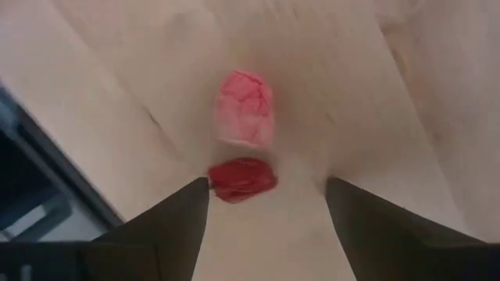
Does the width of the red berry seen at 243,179 fall short of 4 cm? Answer in JSON. -> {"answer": true}
Looking at the picture, is the pink berry seen at 244,117 down or up from the red berry seen at 243,179? Just say which. Answer in JSON. -> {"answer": "up"}
